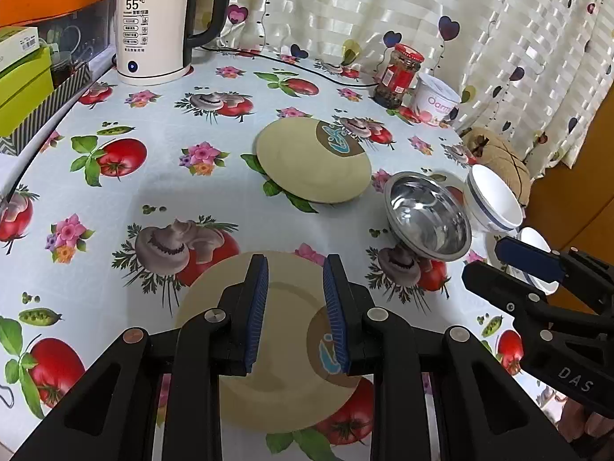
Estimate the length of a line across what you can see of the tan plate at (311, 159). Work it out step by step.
Actual size ~ 14.7 cm
Opposite edges: (256, 141), (370, 178)
Apparent size = sqrt((370 - 256)**2 + (178 - 141)**2) = 120 px
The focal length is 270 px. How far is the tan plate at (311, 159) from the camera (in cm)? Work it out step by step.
Depth = focal length * actual size / apparent size = 270 * 14.7 / 120 = 33.1 cm
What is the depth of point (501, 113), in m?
0.704
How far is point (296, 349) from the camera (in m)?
0.194
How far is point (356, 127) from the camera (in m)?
0.438
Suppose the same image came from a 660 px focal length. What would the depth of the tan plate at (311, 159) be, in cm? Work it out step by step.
Depth = focal length * actual size / apparent size = 660 * 14.7 / 120 = 80.8 cm
